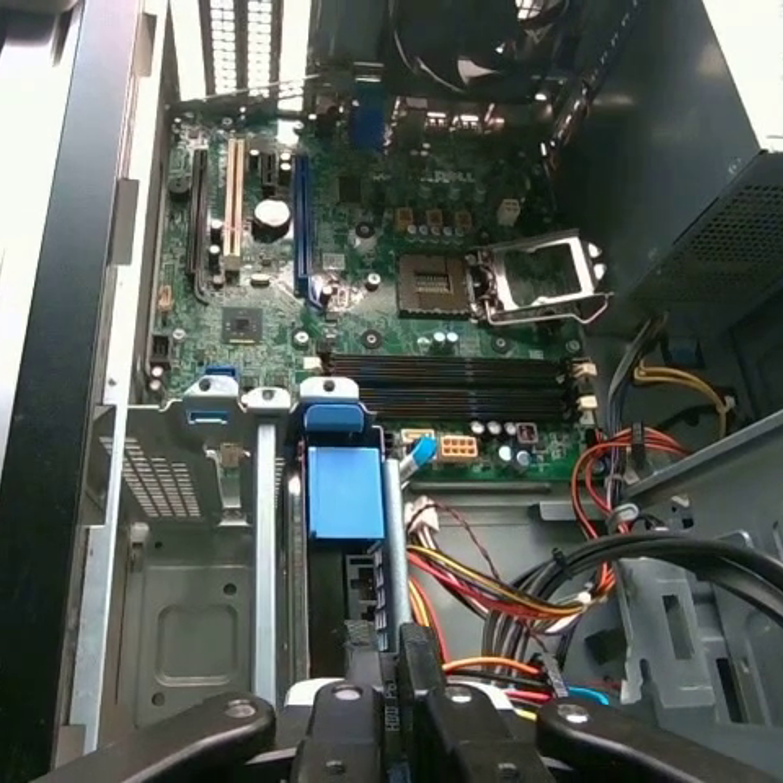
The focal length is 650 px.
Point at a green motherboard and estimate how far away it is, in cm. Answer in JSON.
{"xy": [441, 196], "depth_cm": 40.5}
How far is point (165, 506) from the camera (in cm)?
28.3
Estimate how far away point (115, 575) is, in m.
0.293
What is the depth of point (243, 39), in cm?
36.9
